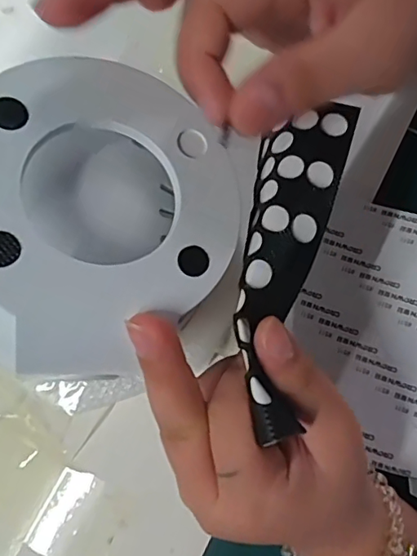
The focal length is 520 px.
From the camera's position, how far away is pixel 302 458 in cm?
18.5

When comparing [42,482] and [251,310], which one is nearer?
[251,310]

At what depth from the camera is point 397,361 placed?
0.263 metres

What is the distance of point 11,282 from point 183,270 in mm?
51

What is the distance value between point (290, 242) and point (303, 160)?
0.032 m

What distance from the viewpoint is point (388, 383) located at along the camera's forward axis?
0.861 ft

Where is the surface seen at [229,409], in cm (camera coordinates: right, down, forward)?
(0.8, 4.5, 17.7)

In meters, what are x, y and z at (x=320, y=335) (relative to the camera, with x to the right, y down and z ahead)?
(0.063, 0.031, 0.278)

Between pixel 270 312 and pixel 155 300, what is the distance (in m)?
0.043

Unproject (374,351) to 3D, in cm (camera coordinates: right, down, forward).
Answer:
(9.0, 3.9, 26.7)

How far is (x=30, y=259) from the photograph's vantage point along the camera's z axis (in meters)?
0.163

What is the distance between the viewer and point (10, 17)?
0.337m

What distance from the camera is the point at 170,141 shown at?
18.5cm

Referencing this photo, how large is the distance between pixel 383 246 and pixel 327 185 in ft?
0.330

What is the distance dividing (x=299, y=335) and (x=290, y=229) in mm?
106

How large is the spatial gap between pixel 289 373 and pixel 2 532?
0.196 meters

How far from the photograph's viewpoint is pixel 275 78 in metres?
0.157

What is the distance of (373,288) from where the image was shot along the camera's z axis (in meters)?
0.274

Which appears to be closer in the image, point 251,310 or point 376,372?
point 251,310

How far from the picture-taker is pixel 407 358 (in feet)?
0.857
